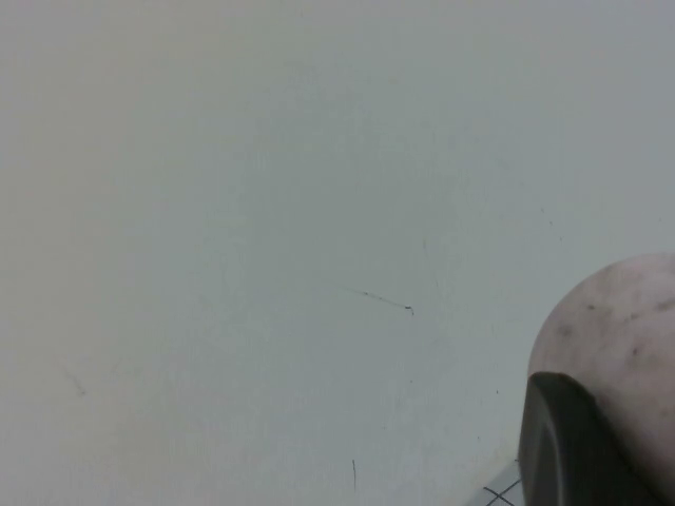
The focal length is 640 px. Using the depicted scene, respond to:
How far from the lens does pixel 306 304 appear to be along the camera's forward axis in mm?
492

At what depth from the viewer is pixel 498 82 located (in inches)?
21.06

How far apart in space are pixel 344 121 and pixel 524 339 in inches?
10.63

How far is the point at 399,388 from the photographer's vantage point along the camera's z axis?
54.3cm

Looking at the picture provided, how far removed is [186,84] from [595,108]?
0.372 metres

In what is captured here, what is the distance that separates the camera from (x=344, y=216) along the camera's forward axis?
496 mm

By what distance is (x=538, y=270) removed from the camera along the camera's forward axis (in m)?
0.592

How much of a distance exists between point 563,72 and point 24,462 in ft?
1.695

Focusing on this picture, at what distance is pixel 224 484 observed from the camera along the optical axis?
1.553ft

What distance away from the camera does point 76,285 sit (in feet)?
1.370

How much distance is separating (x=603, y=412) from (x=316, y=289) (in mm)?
402

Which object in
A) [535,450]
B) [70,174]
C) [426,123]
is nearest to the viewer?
[535,450]

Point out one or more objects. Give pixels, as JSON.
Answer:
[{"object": "cup", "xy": [622, 317]}]

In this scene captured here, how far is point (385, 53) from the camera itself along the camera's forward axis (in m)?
0.490

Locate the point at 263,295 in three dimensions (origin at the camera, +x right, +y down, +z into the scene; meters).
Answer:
(-0.057, 0.027, 0.475)

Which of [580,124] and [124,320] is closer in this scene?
[124,320]

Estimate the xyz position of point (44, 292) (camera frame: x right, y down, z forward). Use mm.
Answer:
(-185, 21, 406)
